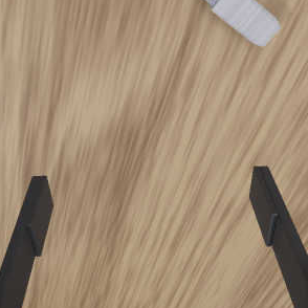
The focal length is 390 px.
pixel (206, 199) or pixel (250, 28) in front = Pixel (250, 28).
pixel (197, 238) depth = 13 in.
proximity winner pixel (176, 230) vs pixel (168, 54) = Pixel (168, 54).
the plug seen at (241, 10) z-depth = 9 in.
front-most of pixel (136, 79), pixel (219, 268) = Pixel (136, 79).
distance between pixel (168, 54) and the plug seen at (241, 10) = 2 in.
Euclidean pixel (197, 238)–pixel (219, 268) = 2 in.
